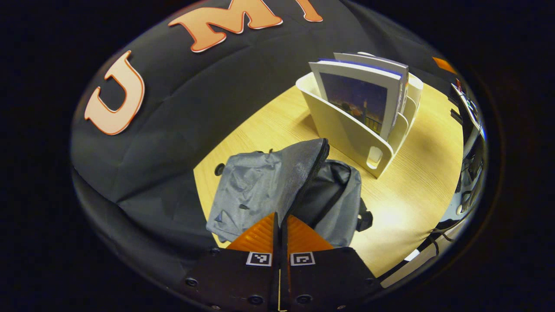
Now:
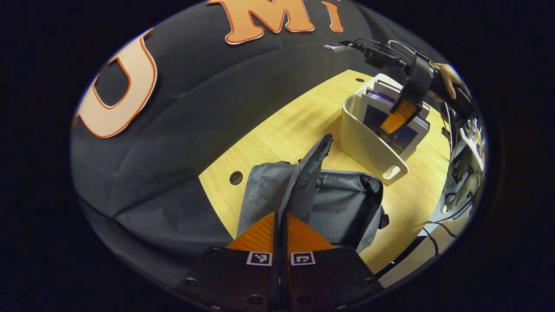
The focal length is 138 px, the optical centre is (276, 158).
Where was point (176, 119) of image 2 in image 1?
[165, 118]
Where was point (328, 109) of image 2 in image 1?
hidden
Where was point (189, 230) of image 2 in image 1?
[184, 220]
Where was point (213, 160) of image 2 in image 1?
[205, 154]
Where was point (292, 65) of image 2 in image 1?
[268, 59]
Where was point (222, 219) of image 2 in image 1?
[203, 208]
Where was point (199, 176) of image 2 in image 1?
[194, 169]
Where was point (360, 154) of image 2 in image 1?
[338, 137]
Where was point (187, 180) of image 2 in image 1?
[183, 173]
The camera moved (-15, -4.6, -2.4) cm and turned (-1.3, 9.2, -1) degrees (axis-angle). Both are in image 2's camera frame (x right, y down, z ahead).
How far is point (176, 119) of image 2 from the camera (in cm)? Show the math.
Same point in image 1: (165, 118)
Lens distortion: too large to triangulate
Estimated depth ≈ 29.5 cm
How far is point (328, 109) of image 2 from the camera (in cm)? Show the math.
Same point in image 1: hidden, so can't triangulate
Estimated depth ≈ 53.9 cm
